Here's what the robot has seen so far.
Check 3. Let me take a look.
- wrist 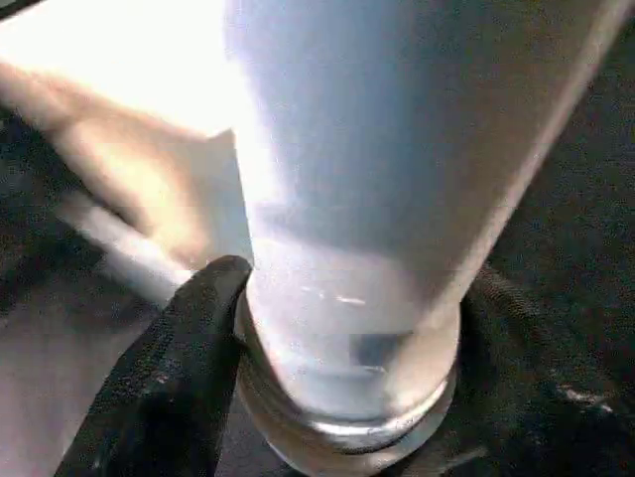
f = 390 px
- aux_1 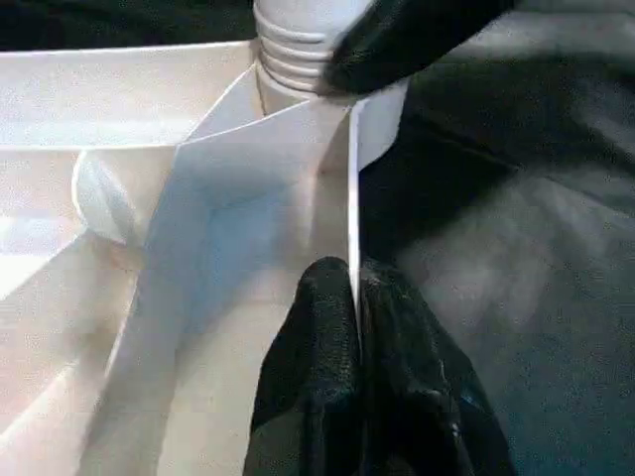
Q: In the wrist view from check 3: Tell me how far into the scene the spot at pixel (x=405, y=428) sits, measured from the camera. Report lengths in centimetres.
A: 8.8 cm
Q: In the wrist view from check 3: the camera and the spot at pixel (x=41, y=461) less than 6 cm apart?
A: Nope
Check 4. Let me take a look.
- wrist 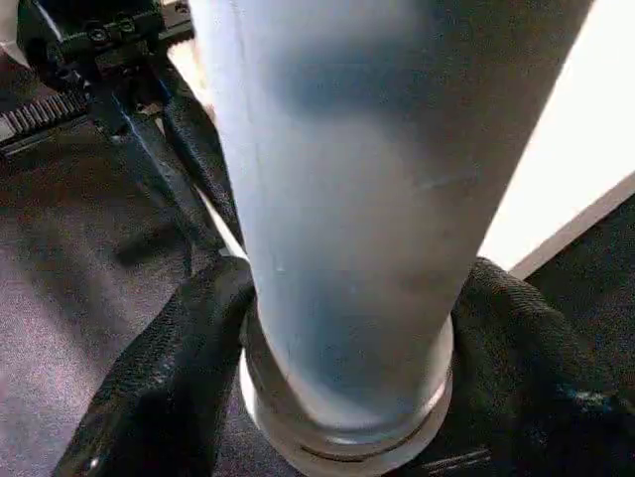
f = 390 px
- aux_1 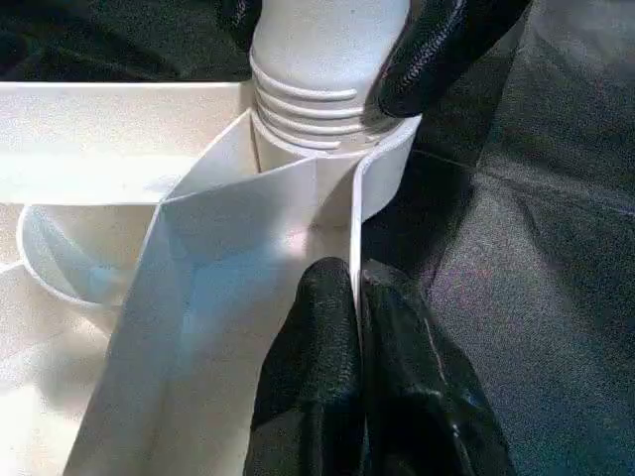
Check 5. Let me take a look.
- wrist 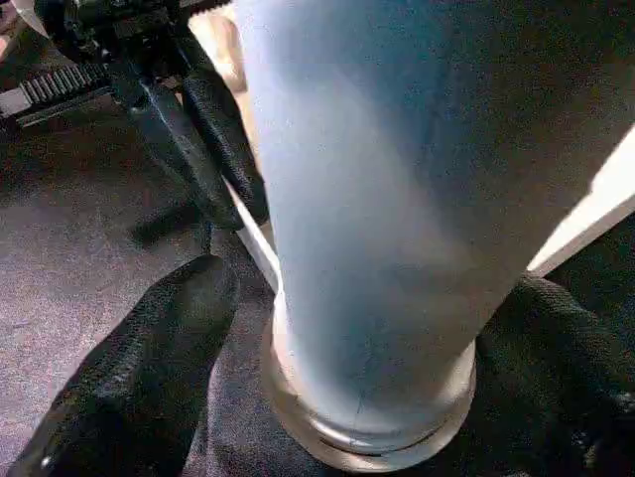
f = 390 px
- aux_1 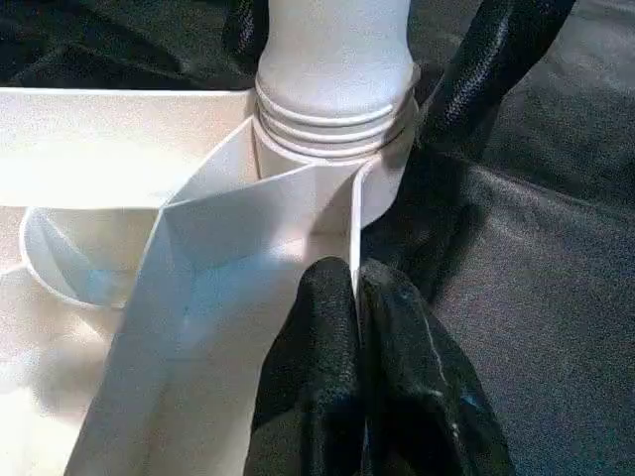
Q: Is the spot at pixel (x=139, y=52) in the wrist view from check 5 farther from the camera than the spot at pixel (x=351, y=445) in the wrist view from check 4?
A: Yep
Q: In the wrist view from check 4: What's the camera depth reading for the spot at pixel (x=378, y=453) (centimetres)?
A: 9.5 cm
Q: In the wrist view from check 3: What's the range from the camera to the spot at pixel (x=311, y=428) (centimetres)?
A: 8.7 cm
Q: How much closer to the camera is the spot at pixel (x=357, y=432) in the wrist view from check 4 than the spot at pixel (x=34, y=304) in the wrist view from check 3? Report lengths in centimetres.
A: 10.2 cm
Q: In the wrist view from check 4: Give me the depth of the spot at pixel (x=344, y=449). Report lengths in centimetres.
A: 9.3 cm
